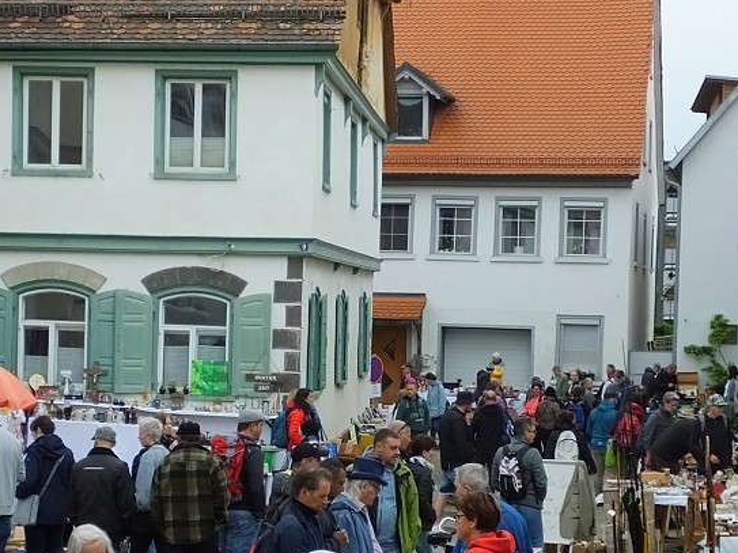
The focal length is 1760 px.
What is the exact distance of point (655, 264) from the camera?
171 ft

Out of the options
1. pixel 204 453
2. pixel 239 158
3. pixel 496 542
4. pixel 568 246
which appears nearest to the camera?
pixel 496 542

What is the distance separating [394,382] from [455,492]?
3341 centimetres

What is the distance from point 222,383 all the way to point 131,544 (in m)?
9.33

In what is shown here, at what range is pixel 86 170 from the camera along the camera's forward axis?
24648 millimetres

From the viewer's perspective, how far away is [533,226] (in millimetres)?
42614

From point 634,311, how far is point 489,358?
5.04 m

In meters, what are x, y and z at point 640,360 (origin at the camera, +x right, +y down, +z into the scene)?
(6.83, 2.12, 44.35)

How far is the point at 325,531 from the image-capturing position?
437 inches

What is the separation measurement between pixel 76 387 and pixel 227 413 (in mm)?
2747

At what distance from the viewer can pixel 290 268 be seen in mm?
24195

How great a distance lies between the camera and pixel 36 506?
15323mm

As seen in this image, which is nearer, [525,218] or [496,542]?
[496,542]

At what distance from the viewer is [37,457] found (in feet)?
50.1

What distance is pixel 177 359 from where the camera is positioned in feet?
80.4

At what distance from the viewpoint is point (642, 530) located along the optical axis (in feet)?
39.9

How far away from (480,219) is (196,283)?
19363 millimetres

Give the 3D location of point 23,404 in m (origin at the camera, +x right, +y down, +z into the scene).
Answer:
(-3.46, 1.28, 17.63)

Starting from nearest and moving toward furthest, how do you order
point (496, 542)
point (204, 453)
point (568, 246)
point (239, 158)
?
point (496, 542) < point (204, 453) < point (239, 158) < point (568, 246)

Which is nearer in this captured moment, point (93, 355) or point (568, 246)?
point (93, 355)

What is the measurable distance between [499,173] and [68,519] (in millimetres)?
28633

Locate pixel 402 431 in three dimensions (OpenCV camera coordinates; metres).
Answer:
(0.30, 1.37, 15.54)

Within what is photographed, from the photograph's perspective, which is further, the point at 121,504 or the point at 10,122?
the point at 10,122
